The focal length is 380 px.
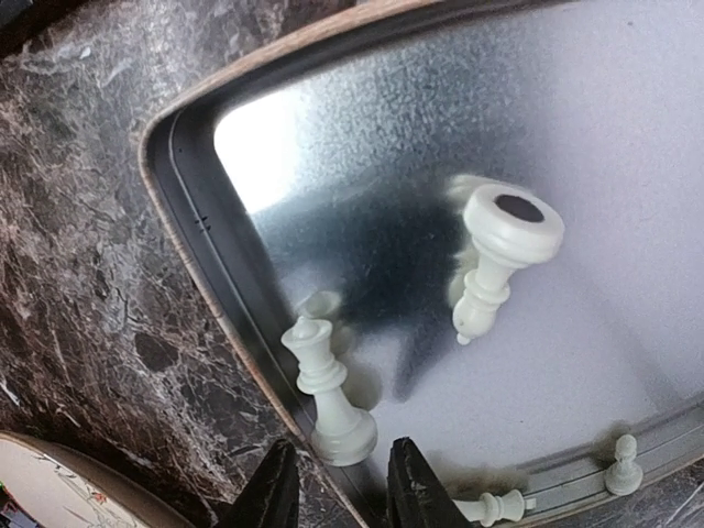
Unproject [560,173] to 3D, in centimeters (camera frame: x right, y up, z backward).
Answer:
(4.8, 2.0, -7.2)

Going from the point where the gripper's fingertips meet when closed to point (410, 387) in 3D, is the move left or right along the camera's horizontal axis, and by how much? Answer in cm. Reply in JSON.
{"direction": "right", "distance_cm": 1.9}

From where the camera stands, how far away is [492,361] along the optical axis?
95mm

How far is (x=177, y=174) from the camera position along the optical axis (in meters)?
0.081

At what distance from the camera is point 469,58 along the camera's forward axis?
0.065m

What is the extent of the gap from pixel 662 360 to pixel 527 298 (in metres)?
0.063

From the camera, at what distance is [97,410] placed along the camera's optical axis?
0.426 feet

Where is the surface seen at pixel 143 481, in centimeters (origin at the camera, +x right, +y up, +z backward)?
(-9.9, -10.9, -15.0)

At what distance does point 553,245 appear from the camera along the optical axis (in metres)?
0.060

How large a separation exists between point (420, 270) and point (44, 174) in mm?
112

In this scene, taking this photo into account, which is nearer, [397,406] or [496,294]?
[496,294]

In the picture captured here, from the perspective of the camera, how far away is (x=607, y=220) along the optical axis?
0.245 ft

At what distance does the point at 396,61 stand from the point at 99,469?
19.8cm

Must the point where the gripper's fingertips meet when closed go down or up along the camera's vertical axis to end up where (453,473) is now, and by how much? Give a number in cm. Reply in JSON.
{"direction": "down", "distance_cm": 2.3}

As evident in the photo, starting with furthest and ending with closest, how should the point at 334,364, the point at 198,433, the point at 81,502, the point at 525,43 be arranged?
the point at 81,502, the point at 198,433, the point at 334,364, the point at 525,43

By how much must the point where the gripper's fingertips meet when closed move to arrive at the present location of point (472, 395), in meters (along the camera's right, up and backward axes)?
(0.037, 0.014, -0.007)

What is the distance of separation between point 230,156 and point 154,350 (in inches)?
2.70

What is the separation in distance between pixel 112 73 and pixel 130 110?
1.2 centimetres

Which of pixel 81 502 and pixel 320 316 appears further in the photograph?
pixel 81 502

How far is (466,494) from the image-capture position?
4.85 inches

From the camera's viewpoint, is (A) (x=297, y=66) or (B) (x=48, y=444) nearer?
(A) (x=297, y=66)

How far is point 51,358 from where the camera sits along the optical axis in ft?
0.397

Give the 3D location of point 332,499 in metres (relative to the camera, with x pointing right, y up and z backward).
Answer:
(-0.004, -0.095, -0.132)

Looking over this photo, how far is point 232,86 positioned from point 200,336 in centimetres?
6.9

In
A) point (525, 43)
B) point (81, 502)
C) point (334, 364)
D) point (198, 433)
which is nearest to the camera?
point (525, 43)

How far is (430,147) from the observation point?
0.074 meters

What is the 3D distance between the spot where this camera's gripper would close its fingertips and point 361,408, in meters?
0.015
